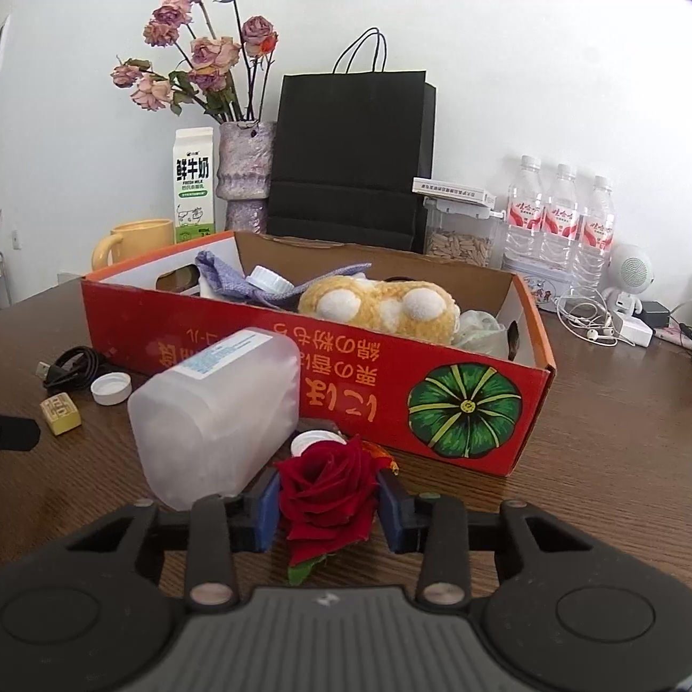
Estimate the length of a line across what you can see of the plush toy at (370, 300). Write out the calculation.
Actual size ≈ 9.3 cm
Endpoints: (308, 288), (458, 318)
Size in pixels = √((458 - 308)² + (318 - 288)²) = 153 px
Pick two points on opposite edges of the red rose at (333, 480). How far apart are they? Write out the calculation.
Actual size ≈ 3.7 cm
Endpoints: (326, 441), (346, 545)
Size in pixels = √((346 - 326)² + (545 - 441)²) = 106 px
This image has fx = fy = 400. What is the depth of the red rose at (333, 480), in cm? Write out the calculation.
Distance = focal length · actual size / size in pixels = 400 · 3.7 / 106 = 14.0 cm
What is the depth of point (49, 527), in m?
0.151
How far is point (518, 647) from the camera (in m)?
0.041
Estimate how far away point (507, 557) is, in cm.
7.3
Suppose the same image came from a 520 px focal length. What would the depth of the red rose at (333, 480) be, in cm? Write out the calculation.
Distance = focal length · actual size / size in pixels = 520 · 3.7 / 106 = 18.2 cm
